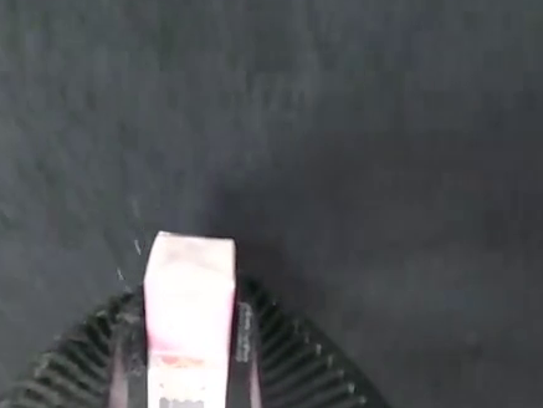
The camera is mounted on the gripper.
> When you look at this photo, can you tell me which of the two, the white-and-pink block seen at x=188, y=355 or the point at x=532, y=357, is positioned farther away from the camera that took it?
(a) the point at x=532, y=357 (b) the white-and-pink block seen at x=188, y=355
a
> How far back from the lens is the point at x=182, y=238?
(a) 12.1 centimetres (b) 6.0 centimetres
a
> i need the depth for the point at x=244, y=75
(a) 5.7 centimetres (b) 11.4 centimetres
b
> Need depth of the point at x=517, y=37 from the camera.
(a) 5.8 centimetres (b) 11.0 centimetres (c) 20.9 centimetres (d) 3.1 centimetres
b
